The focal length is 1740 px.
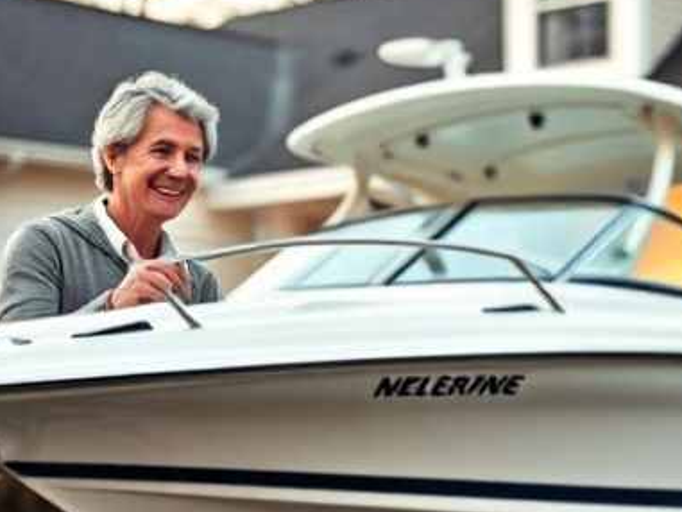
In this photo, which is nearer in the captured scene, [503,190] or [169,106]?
[169,106]

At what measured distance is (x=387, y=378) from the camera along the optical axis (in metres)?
5.45

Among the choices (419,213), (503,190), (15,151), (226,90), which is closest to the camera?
(419,213)

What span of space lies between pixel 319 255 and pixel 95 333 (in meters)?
2.30

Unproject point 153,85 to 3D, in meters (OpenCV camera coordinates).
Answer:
(-0.49, -0.44, 4.55)

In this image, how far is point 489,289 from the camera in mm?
5933

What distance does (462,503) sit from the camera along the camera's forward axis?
18.8 ft

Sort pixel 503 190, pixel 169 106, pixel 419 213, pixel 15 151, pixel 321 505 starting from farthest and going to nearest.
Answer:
pixel 15 151 → pixel 503 190 → pixel 419 213 → pixel 321 505 → pixel 169 106

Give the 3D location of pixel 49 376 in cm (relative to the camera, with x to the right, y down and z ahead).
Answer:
(-81, 34, 491)

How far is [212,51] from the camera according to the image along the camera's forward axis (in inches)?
785

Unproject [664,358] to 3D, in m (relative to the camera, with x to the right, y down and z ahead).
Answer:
(1.15, 0.37, 6.10)

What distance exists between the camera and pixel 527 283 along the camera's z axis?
6033 millimetres

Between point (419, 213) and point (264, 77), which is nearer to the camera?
point (419, 213)

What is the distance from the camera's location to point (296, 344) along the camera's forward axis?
526cm

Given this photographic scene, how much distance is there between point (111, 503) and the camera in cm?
548

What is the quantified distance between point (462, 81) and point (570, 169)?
131 cm

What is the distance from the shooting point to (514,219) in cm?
706

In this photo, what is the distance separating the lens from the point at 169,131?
4483 mm

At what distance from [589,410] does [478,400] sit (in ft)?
1.61

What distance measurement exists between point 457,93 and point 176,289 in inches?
108

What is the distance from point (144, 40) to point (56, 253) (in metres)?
15.1

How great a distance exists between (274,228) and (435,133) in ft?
30.6

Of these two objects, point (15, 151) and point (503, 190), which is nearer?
point (503, 190)
